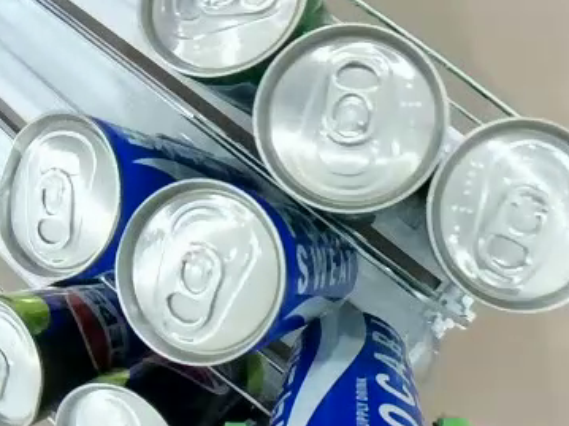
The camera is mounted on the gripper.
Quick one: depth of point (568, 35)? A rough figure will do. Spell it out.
twenty-seven centimetres
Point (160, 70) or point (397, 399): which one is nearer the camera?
point (397, 399)
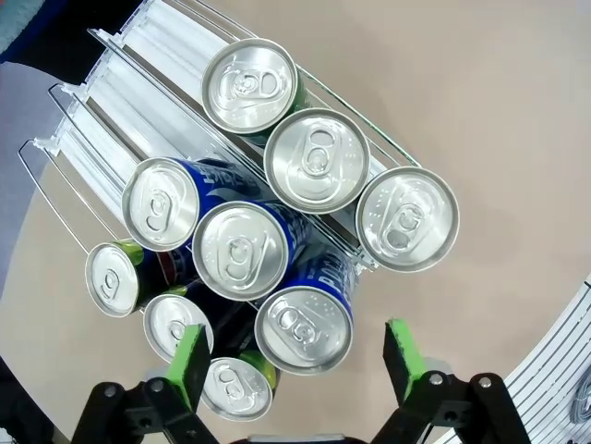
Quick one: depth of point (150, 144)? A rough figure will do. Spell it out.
thirty-one centimetres
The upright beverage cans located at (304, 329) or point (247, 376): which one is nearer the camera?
the upright beverage cans located at (304, 329)
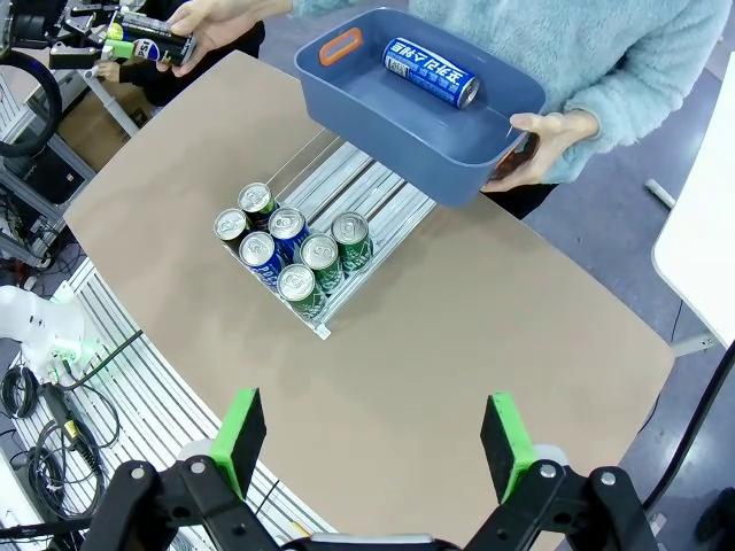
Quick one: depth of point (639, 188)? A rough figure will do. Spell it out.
one hundred sixty-seven centimetres
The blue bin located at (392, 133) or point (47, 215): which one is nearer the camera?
the blue bin located at (392, 133)
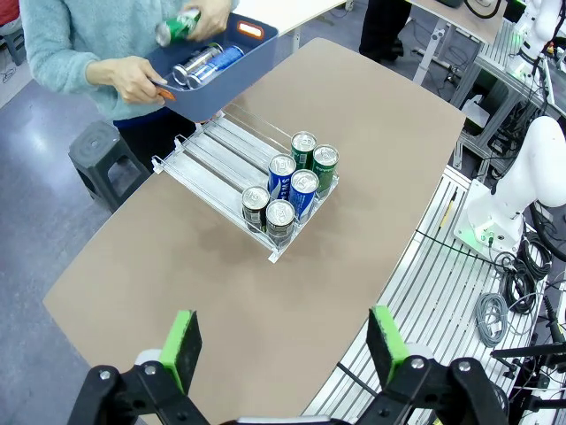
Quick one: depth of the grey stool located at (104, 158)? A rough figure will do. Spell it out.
one hundred thirty-two centimetres
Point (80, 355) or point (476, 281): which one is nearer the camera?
point (476, 281)
